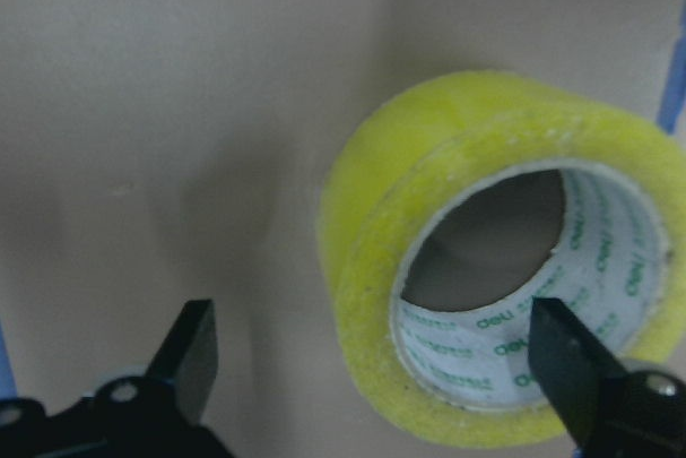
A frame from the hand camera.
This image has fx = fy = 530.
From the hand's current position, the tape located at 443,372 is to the right.
